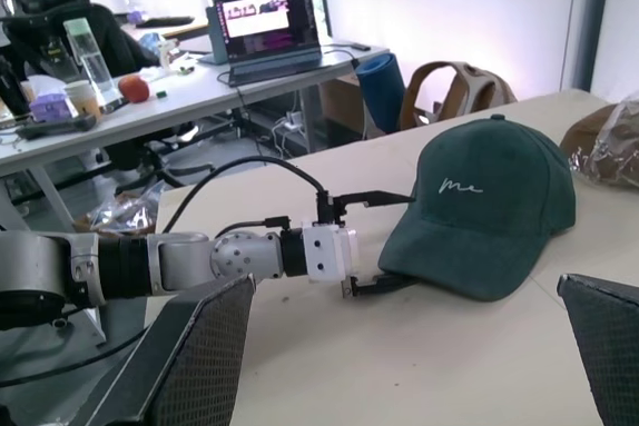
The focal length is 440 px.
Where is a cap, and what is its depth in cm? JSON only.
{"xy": [494, 191], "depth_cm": 46.6}
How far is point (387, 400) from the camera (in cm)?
35.8
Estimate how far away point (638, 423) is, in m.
0.074
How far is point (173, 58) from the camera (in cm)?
173.2
